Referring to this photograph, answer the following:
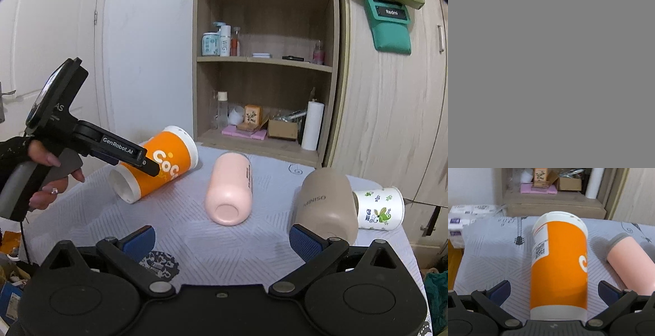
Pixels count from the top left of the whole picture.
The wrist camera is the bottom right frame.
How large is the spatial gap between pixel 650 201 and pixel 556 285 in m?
0.712

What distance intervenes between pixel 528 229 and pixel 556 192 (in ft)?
1.383

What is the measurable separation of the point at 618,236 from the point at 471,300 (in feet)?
0.722

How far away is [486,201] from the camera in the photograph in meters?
0.844

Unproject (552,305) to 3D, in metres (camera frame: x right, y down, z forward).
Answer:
(0.001, 0.047, 0.120)

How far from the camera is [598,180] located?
0.585 meters

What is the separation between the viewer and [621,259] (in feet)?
0.663

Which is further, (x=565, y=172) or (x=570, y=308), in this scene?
(x=565, y=172)

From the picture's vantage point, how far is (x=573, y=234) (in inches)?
6.78

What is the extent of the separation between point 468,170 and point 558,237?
871 millimetres

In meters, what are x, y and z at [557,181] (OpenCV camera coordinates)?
(0.029, -0.349, 0.641)

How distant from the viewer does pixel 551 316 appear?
11.5 cm

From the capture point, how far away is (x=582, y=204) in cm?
60.4

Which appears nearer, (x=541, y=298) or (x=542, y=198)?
(x=541, y=298)

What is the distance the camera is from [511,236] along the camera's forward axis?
10.31 inches

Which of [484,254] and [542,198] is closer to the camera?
[484,254]

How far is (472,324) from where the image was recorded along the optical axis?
0.053 meters
